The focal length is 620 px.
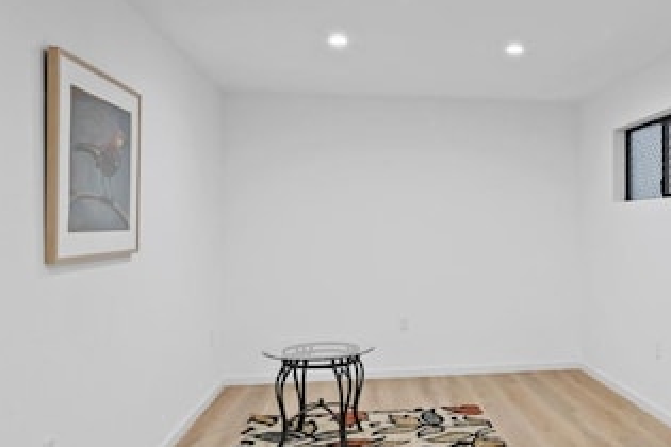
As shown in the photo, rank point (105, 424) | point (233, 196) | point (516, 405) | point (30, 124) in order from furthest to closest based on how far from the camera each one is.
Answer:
point (233, 196) → point (516, 405) → point (105, 424) → point (30, 124)

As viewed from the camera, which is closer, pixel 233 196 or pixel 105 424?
pixel 105 424

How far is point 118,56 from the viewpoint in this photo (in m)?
3.29

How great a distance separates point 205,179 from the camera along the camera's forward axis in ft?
16.4

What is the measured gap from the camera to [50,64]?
2.58 m

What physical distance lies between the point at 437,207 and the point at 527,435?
7.72 feet

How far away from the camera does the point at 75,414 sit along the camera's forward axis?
275 centimetres

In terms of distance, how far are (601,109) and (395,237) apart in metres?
2.10

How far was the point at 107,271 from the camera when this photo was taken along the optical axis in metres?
3.12

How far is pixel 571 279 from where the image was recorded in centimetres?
548

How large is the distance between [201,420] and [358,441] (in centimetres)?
125

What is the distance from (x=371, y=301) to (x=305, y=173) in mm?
1247

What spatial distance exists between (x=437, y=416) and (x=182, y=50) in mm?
2950

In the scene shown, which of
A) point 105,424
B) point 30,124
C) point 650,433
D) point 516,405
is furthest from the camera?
point 516,405

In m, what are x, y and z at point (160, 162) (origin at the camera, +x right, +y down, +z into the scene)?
(-0.96, -0.34, 3.94)

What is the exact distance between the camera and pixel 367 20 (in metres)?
3.52

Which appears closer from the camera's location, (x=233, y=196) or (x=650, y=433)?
(x=650, y=433)

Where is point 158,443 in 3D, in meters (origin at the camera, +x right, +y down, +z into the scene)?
(-0.96, 1.25, 3.74)

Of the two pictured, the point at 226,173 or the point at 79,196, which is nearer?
the point at 79,196

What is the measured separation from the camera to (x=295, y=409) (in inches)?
182

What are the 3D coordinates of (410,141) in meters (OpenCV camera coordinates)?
(0.69, -0.72, 5.55)

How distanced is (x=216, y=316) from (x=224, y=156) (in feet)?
4.39

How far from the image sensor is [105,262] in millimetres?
3104
